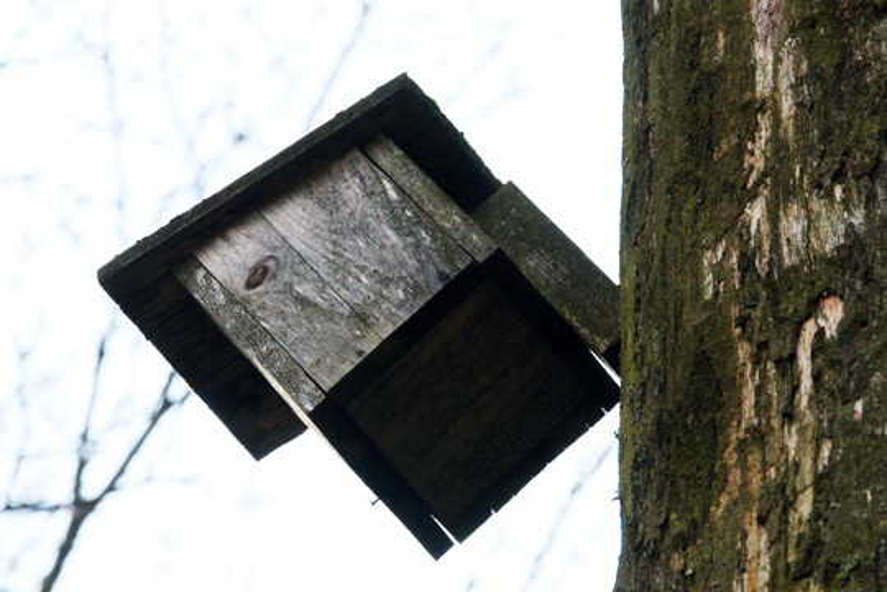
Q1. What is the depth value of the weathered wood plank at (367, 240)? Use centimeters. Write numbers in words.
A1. Ninety-seven centimetres

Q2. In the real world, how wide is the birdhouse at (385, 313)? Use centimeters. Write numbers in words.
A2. Twenty-one centimetres

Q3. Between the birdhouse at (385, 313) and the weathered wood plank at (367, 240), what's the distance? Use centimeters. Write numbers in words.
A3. Six centimetres

